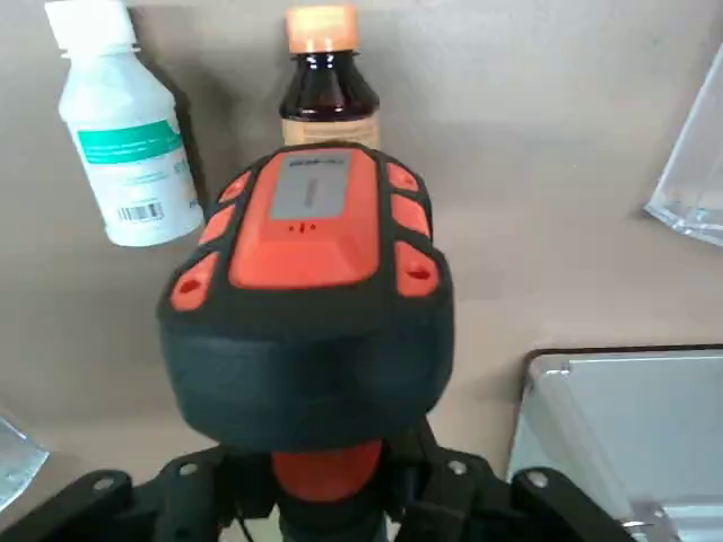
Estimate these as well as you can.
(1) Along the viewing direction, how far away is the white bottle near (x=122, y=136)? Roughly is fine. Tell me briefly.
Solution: The camera sees the white bottle near (x=122, y=136) at a depth of 7 inches.
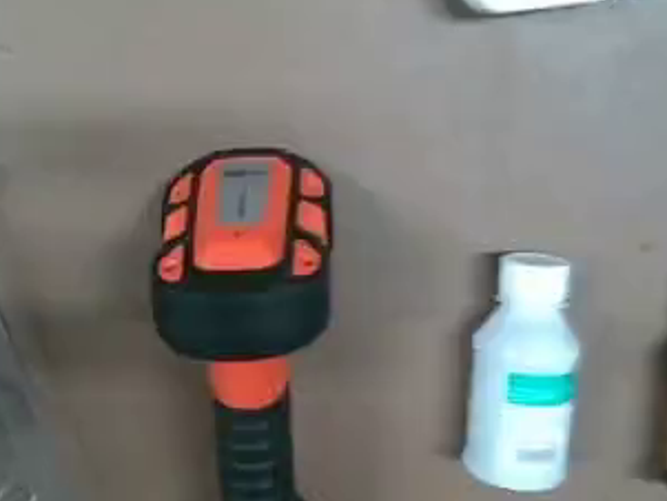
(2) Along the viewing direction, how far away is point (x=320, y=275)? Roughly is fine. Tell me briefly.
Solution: The camera sees point (x=320, y=275) at a depth of 13 inches.
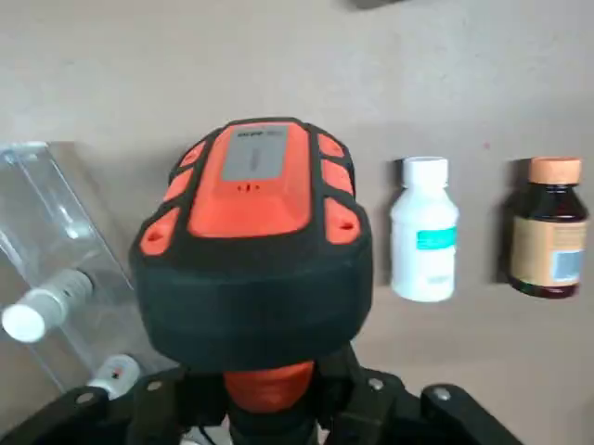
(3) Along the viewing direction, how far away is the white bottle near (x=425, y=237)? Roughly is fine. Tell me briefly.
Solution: The camera sees the white bottle near (x=425, y=237) at a depth of 9 inches.
